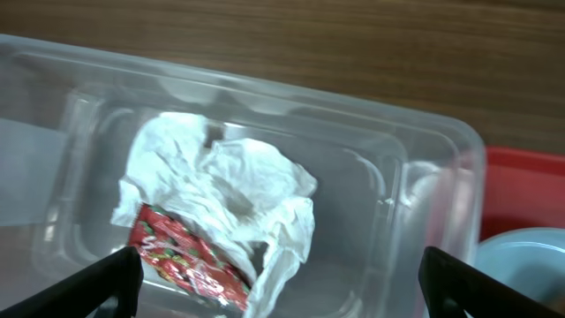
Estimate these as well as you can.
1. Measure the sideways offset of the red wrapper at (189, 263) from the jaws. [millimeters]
Roughly 78 millimeters to the left for the red wrapper at (189, 263).
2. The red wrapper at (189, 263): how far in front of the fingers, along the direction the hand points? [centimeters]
The red wrapper at (189, 263) is 10.7 centimeters ahead.
